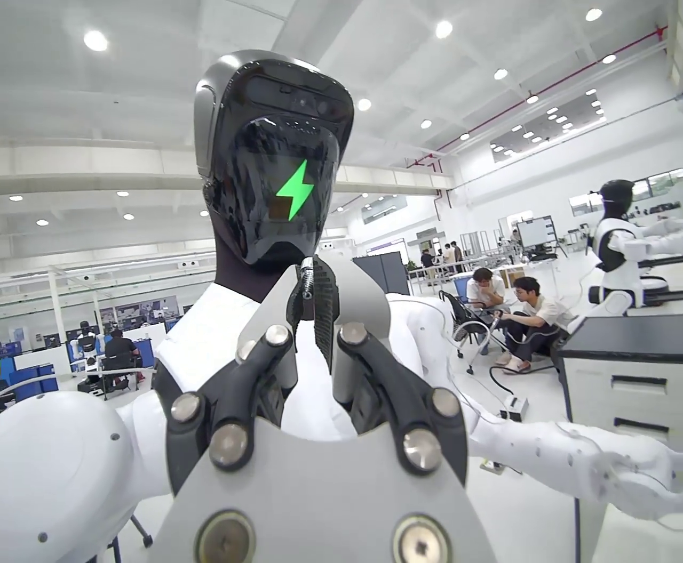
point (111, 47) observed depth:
259.3 cm.
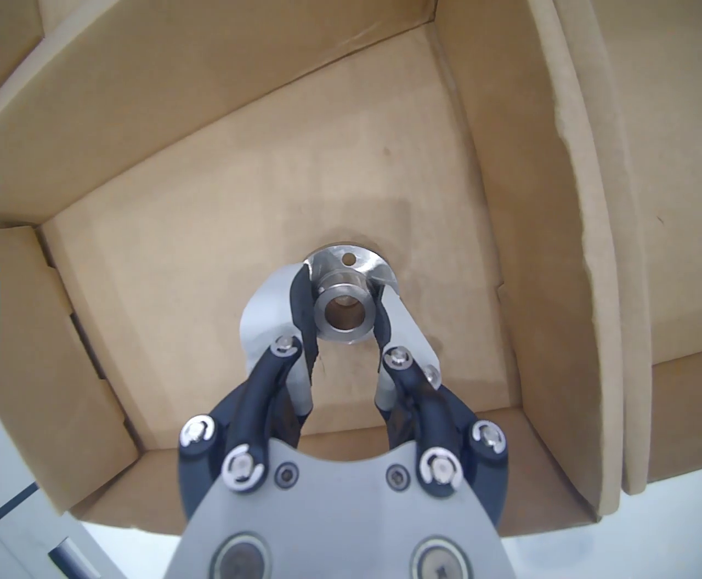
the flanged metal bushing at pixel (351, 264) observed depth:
13.7 cm.
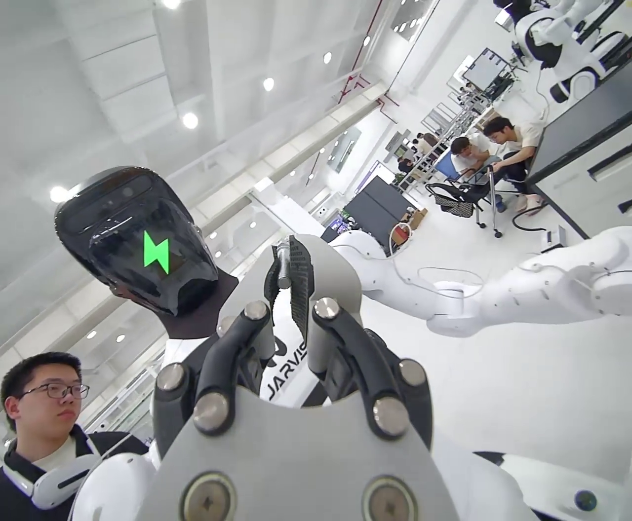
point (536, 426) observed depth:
89.9 cm.
